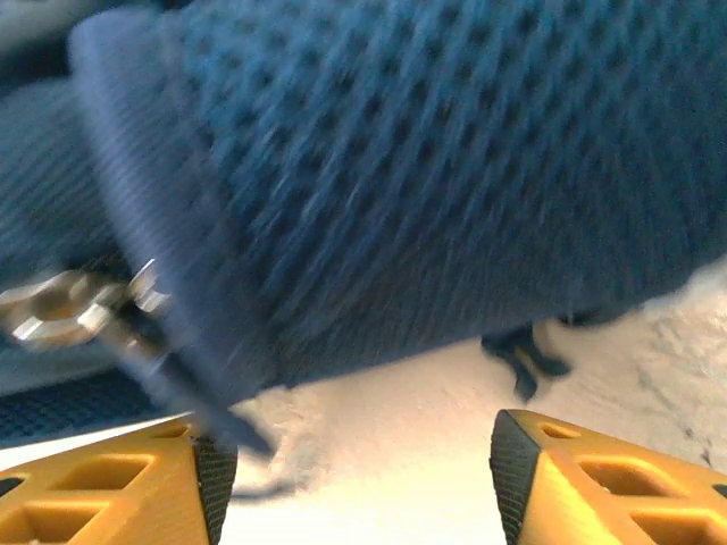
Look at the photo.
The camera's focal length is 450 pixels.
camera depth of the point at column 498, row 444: 9.2 centimeters
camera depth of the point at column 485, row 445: 20.5 centimeters
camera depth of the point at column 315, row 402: 25.1 centimeters
